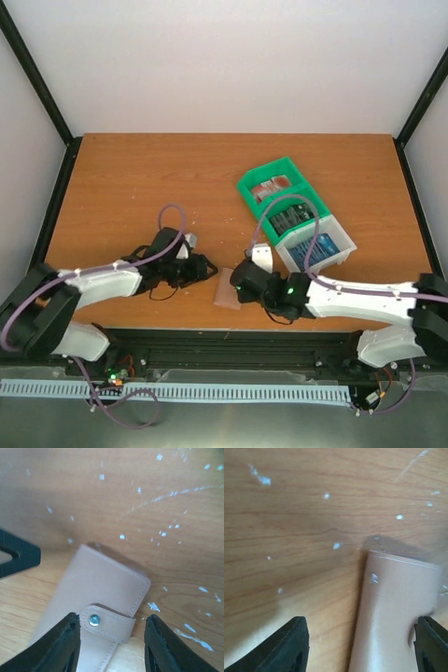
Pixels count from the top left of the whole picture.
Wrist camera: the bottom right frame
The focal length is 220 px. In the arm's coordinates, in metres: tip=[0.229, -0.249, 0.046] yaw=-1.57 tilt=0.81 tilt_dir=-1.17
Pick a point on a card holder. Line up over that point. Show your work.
Card holder: pixel (396, 611)
Where the gripper would land: (318, 607)
Offset right in the image ≈ 0.046 m
Offset up in the image ≈ -0.011 m
Image right, in the arm's axes = (cos(yaw), sin(yaw)) = (cos(-1.57), sin(-1.57)) = (0.001, -1.000)
Image up, in the arm's axes = (-sin(yaw), cos(yaw)) = (1.000, 0.001)
Move = offset right × image right + offset up × image up = 0.046 × (0.001, -1.000) + (-0.011) × (1.000, 0.001) = (-0.011, -0.046) m
Goal = tip + move = (0.229, -0.249) + (-0.011, -0.046) = (0.218, -0.295) m
Distance to move = √((-0.011)² + (-0.046)²) = 0.047 m
Lined up already (within 0.02 m)? 0.047 ≥ 0.02, so no
